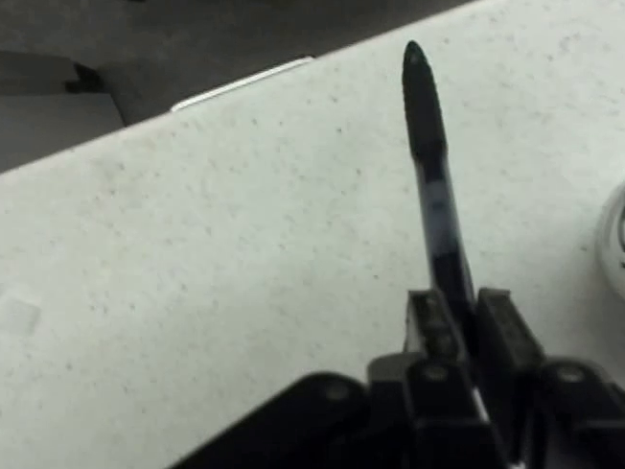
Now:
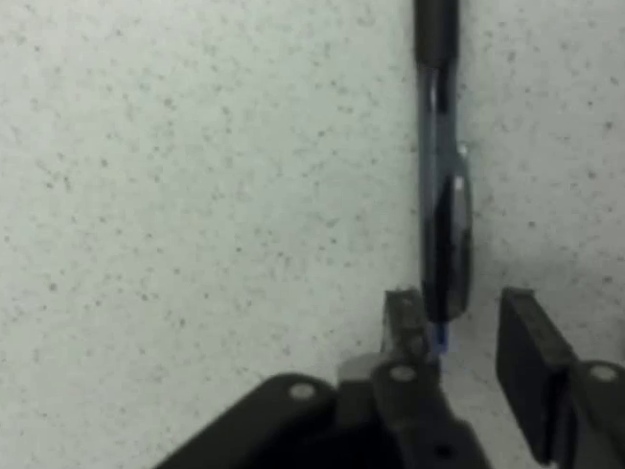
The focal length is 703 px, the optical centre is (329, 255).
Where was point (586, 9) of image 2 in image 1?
hidden
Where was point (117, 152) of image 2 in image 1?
[142, 302]
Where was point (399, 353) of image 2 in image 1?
on the gripper
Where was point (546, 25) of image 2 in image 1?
[397, 314]
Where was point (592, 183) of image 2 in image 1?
hidden
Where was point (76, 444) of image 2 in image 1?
[42, 464]
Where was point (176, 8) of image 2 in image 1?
[207, 240]
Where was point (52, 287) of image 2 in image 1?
[68, 364]
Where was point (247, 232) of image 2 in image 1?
[203, 369]
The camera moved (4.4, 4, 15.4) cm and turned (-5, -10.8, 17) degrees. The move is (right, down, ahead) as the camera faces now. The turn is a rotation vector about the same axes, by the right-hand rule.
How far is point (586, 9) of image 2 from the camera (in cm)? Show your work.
In image 1: hidden, so can't triangulate
Estimated depth ~ 18.4 cm
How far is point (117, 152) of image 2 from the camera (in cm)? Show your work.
In image 1: (142, 302)
Lens distortion: small
With the camera's turn undone = (142, 302) rotated by (5, 10.8, -17) degrees = (289, 272)
Disparity in x = 289 - 117 = 172 px
Pixels from centre = 289 - 329 = -40 px
Depth = (focal length * move right - pixels from centre * move ahead) / disparity = (703 * 4.4 - (-40) * 15.4) / 172 = (3093.2 - (-616)) / 172 = 3709.2 / 172 = 21.6 cm
